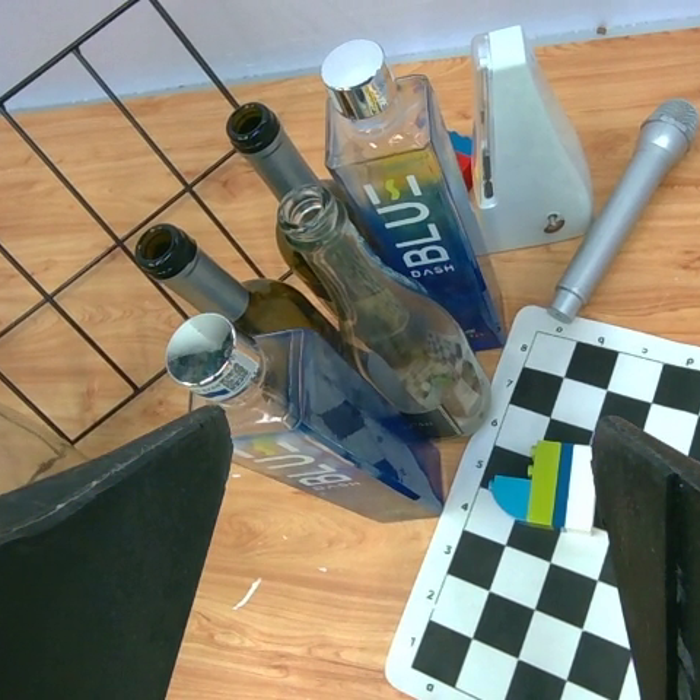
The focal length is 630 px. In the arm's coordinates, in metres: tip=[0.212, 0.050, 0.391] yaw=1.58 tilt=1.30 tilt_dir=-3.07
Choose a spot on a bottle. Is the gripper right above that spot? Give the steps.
Bottle: pixel (324, 438)
Spot straight below the gripper: (542, 560)
Gap right in the image ≈ -0.085 m
Gap up in the image ≈ 0.041 m
Image right, in the arm's axes = (cos(yaw), sin(yaw)) = (cos(1.58), sin(1.58)) = (-0.009, 1.000)
Image up, in the arm's axes = (-sin(yaw), cos(yaw)) = (-1.000, -0.009)
Move = gap right * image right + gap up * image up = -0.085 * (-0.009, 1.000) + 0.041 * (-1.000, -0.009) = (-0.040, -0.085) m
Goal = tip + move = (0.212, 0.050) + (-0.040, -0.085) = (0.172, -0.035) m
Distance to move = sqrt((-0.040)^2 + (-0.085)^2) = 0.094 m
Lined up (within 0.02 m)? 0.094 >= 0.02, so no
